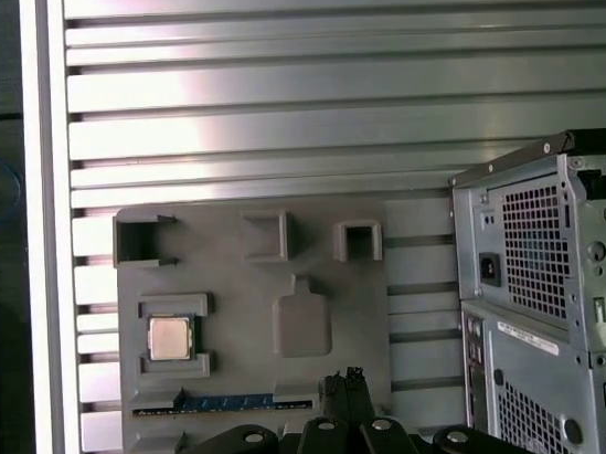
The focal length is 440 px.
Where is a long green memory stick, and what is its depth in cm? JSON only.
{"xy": [233, 402], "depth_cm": 33.8}
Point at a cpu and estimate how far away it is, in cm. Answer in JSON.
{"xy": [171, 338], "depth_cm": 33.8}
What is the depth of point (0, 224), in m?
1.198
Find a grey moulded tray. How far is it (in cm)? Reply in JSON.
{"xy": [233, 338], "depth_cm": 35.4}
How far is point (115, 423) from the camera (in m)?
0.354
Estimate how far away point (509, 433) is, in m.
0.284
